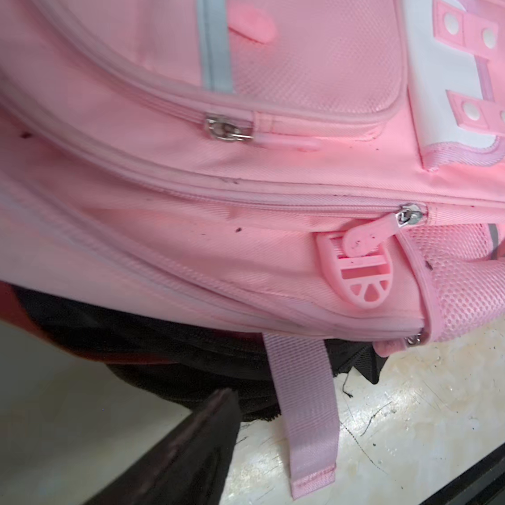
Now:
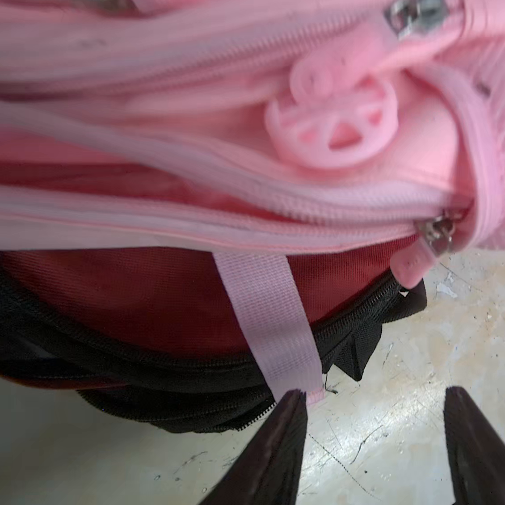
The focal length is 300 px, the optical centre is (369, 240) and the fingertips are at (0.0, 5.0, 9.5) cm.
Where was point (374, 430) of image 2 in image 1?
[384, 405]
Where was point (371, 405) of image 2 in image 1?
[382, 381]
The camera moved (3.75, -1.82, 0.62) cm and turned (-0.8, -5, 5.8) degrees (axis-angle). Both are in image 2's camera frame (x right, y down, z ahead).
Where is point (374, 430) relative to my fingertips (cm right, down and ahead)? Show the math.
Match in image 1: (384, 405)
Lens distortion: small
With the camera's turn undone = (384, 405) rotated by (0.8, 5, -5.8) degrees = (427, 398)
Disparity in x = 427 - 374 = 53 px
Pixels from centre = 427 - 369 = 58 px
Depth = (focal length × move right - pixels from centre × move ahead) / disparity = (300 × 3.75 - 58 × 0.62) / 53 = (1125 - 35.96) / 53 = 1089.04 / 53 = 20.5 cm
Right of the camera ≈ 0.3 cm
Down from the camera ≈ 12.2 cm
From the fingertips = (right, down, depth) - fingertips = (0.3, 12.2, 20.5) - (0.0, 5.0, 9.5) = (0.3, 7.2, 11.0) cm
Between the fingers? no
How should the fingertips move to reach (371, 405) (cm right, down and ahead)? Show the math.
Match in image 1: (382, 381)
Lens distortion: small
With the camera's turn undone = (382, 381) rotated by (0.8, 5, -5.8) degrees = (422, 374)
Disparity in x = 422 - 371 = 51 px
Pixels from centre = 422 - 369 = 53 px
Depth = (focal length × move right - pixels from centre × move ahead) / disparity = (300 × 3.75 - 53 × 0.62) / 51 = (1125 - 32.86) / 51 = 1092.14 / 51 = 21.4 cm
Right of the camera ≈ 0.1 cm
Down from the camera ≈ 11.0 cm
From the fingertips = (right, down, depth) - fingertips = (0.1, 11.0, 21.4) - (0.0, 5.0, 9.5) = (0.1, 6.0, 11.9) cm
Between the fingers? no
